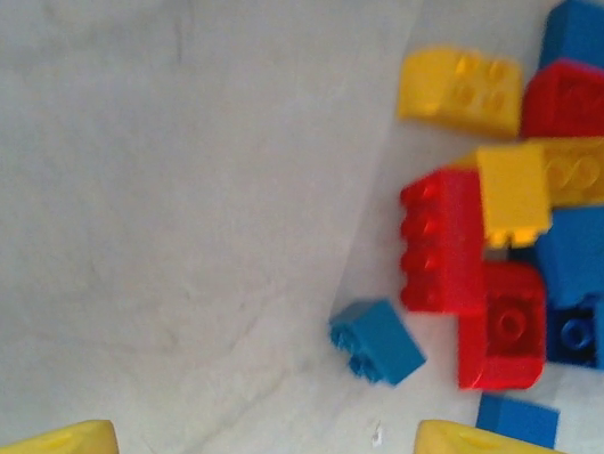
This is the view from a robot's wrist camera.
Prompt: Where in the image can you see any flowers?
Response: can't see any flowers

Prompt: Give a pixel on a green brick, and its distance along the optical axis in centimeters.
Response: not visible

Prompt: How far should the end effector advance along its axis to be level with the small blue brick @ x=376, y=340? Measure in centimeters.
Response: approximately 8.3 centimeters

